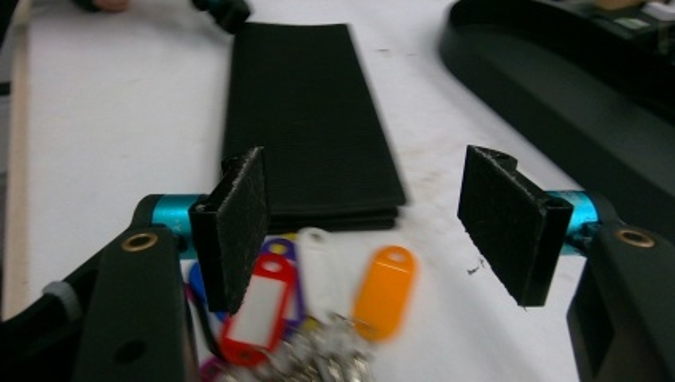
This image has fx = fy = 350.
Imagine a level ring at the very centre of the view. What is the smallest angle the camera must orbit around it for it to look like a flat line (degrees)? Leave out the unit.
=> 50
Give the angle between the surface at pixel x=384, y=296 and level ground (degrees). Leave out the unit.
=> 2
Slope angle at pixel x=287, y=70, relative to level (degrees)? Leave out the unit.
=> 2
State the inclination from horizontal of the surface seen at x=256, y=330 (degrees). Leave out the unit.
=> 7
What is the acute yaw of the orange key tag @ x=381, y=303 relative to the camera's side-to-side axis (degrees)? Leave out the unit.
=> 69
